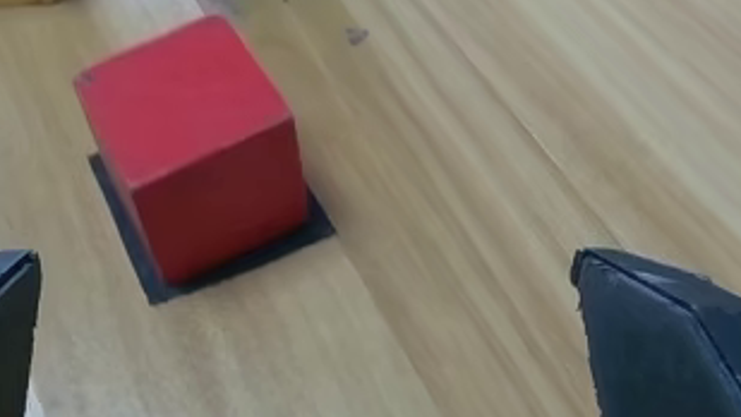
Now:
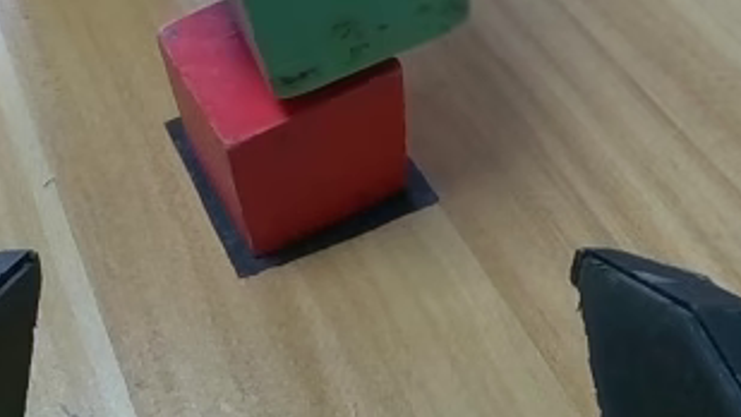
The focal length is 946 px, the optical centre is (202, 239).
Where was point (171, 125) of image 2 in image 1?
[93, 159]
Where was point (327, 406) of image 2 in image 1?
out of view
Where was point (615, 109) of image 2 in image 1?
[501, 148]
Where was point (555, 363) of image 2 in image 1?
[432, 386]
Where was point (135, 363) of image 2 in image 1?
[51, 384]
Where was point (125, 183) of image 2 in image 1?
[48, 213]
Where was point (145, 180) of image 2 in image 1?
[66, 211]
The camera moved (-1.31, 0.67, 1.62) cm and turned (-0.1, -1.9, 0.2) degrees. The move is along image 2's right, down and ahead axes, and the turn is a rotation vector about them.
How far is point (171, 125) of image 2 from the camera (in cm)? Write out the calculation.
In image 1: (93, 159)
Lens distortion: small
Without the rotation = (93, 159) rotated by (0.1, 1.9, -0.2) degrees = (124, 158)
Parallax in x = 124 − 171 = -47 px
Pixels from centre = 124 − 202 = -78 px
Depth = (focal length × move right − pixels from centre × move ahead) / parallax = (946 × (-1.31) − (-78) × 1.62) / (-47) = (-1239.26 − (-126.36)) / (-47) = -1112.9 / (-47) = 23.7 cm
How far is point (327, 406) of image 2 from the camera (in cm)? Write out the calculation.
In image 1: out of view, so can't triangulate
Estimated depth ≈ 19.0 cm
